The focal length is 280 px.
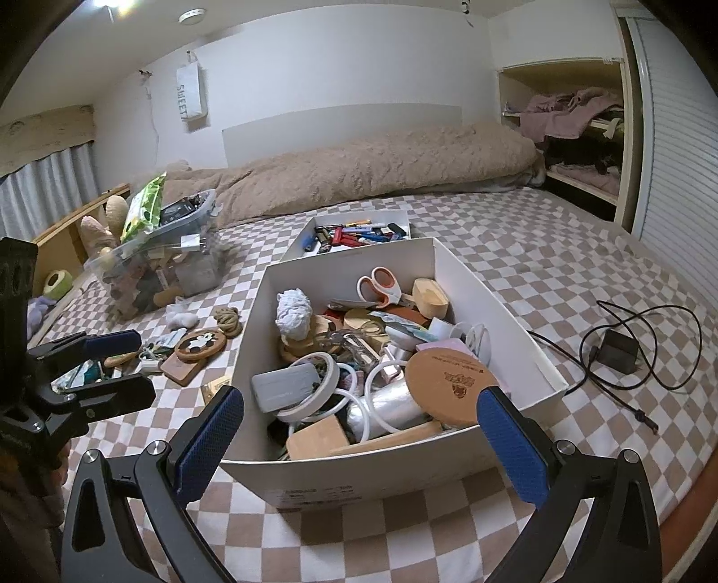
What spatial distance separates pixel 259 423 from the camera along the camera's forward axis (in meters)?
0.242

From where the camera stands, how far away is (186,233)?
0.524 m

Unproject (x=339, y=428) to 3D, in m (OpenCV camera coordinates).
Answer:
(-0.020, 0.106, 0.230)

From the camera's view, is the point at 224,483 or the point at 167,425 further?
the point at 167,425

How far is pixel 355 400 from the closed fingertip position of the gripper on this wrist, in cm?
12.7

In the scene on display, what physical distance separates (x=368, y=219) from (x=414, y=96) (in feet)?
2.693

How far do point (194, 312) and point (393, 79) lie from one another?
4.106 feet

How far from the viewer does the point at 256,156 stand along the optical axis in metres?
1.091

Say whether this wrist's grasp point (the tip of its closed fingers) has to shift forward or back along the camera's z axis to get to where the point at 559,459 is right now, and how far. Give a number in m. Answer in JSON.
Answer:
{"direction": "back", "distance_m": 0.073}

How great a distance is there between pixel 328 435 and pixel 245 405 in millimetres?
80

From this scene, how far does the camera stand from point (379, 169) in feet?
2.916

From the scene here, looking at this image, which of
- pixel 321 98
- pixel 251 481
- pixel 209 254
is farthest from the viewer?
pixel 321 98

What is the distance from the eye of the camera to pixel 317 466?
15.2 centimetres

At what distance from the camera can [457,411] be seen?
203 mm

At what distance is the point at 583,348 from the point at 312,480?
0.403m

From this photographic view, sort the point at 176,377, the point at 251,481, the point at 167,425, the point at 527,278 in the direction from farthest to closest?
the point at 527,278
the point at 176,377
the point at 167,425
the point at 251,481

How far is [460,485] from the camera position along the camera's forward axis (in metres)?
0.212

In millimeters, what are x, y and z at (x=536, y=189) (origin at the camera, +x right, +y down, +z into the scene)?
(748, -512, 931)

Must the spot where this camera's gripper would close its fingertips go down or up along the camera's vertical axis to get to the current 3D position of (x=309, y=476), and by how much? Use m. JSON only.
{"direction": "down", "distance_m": 0.078}

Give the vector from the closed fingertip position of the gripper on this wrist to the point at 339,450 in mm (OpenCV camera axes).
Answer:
(-19, 74, 67)

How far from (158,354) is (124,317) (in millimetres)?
334

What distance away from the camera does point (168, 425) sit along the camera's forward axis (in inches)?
11.55

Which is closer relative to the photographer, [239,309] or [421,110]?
[239,309]

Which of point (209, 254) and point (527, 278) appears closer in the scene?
point (527, 278)

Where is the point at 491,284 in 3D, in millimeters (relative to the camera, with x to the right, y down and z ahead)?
(242, -46, 476)

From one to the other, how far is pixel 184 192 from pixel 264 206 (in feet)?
1.265

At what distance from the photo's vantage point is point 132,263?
48.1 cm
